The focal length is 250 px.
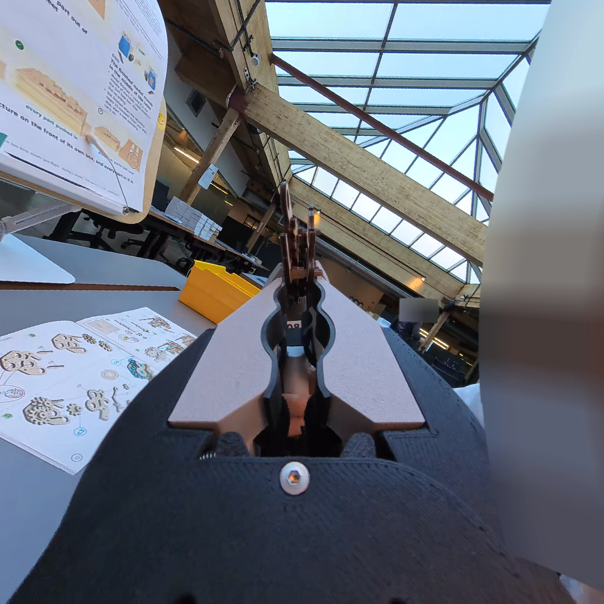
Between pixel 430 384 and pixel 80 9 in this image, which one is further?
pixel 80 9

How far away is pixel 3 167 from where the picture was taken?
0.235m

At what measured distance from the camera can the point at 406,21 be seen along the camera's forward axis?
12.218 ft

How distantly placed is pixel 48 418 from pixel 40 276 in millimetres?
261

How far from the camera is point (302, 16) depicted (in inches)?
149.02

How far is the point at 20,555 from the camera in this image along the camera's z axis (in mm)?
129

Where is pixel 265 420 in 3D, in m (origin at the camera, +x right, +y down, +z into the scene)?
(-0.010, 0.034, 0.073)

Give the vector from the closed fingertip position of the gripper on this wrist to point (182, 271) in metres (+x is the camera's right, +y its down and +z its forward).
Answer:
(-1.991, -0.501, 4.063)

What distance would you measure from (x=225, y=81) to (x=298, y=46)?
131.5cm

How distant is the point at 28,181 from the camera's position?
0.865 ft

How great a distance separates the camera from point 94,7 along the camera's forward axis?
290 mm

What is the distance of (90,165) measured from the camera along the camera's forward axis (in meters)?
0.326

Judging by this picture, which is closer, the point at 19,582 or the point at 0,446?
the point at 19,582

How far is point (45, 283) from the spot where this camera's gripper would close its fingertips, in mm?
407

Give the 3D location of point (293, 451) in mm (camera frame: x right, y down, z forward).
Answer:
(-6, 115, 196)

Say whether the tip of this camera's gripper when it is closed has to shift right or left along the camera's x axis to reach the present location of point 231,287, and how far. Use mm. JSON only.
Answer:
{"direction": "left", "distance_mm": 161}

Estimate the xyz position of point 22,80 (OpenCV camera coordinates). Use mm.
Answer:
(-271, -215, 245)

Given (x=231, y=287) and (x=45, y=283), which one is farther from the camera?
(x=231, y=287)

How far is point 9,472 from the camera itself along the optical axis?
0.154 meters

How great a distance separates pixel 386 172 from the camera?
14.429 feet

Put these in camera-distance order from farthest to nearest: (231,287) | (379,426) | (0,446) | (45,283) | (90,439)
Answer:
(231,287)
(45,283)
(90,439)
(0,446)
(379,426)

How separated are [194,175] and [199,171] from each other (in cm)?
10.1

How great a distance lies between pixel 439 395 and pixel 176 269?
15.156ft

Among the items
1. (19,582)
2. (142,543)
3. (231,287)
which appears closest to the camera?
(142,543)

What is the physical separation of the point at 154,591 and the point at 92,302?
1.466 feet

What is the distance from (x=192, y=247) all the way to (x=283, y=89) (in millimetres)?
3654

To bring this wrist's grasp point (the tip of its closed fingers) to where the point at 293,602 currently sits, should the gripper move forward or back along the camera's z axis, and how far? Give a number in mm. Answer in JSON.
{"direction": "back", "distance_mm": 116}
